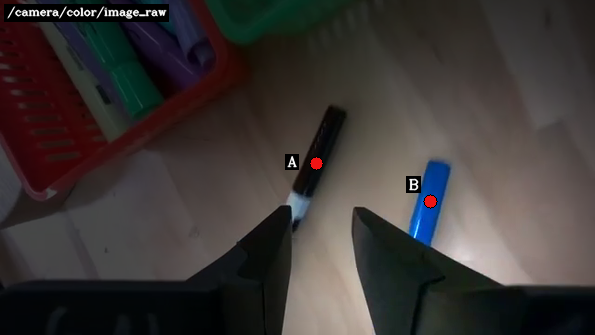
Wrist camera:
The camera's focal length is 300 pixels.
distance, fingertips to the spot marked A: 4 cm.
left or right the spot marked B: Right.
